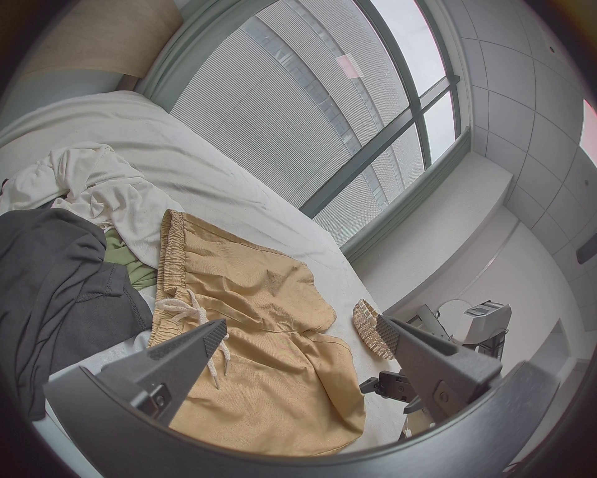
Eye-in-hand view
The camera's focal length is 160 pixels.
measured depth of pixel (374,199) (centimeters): 166
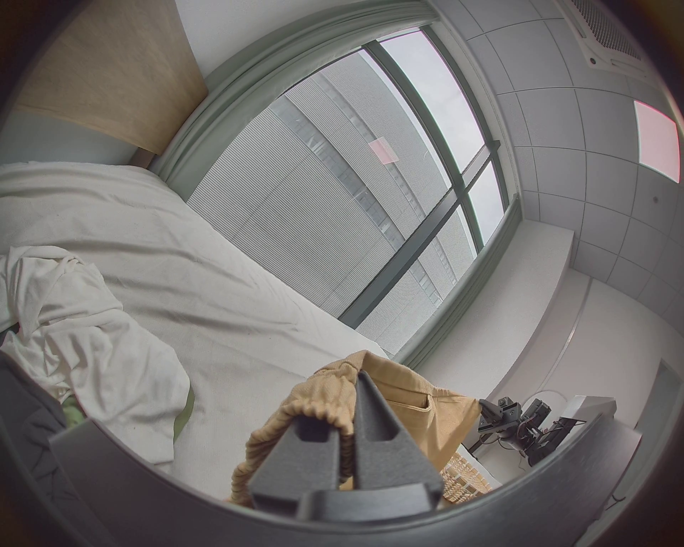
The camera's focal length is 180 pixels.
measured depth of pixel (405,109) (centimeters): 109
